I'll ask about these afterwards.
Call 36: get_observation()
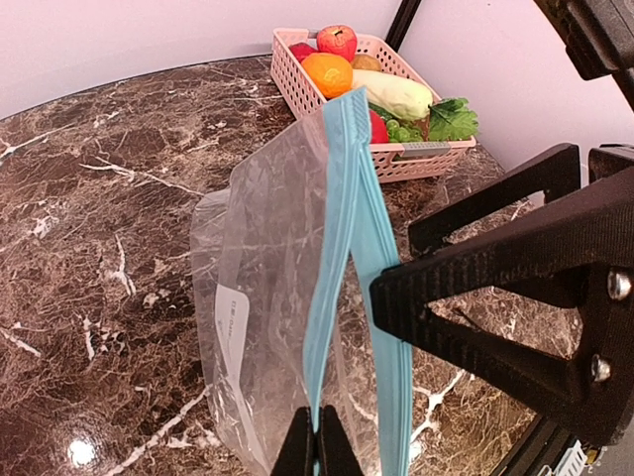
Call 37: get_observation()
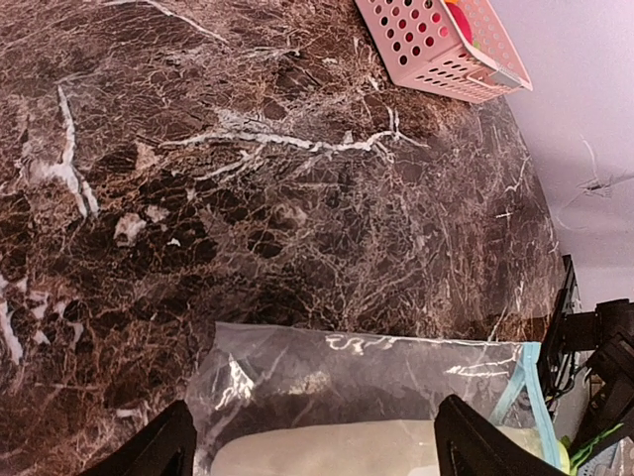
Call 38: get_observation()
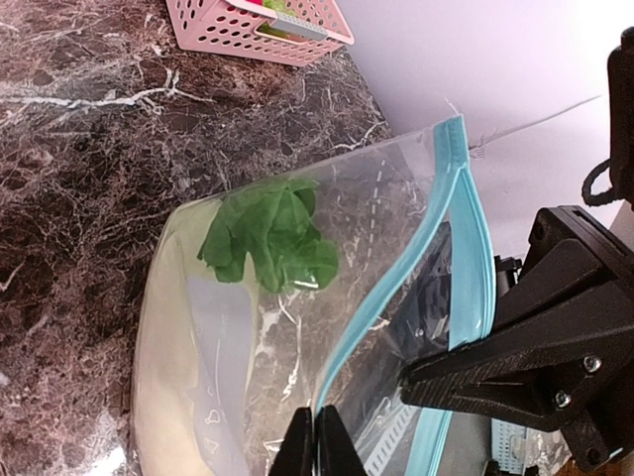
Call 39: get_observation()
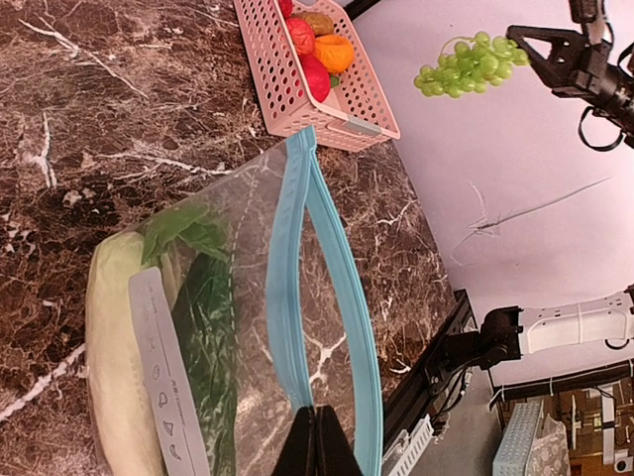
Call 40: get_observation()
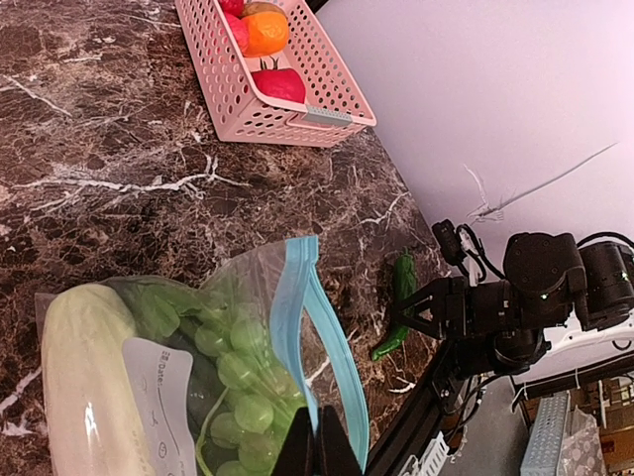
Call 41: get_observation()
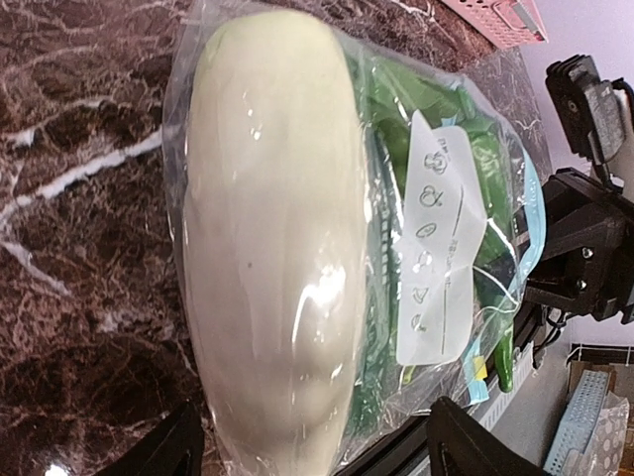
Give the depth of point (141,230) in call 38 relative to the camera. 220 mm
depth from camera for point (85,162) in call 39 231 mm
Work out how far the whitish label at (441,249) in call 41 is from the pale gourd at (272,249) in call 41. 71 mm
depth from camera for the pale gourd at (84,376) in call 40 135 mm
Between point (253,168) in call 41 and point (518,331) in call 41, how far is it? 408 mm
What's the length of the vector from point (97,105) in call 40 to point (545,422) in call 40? 964 mm
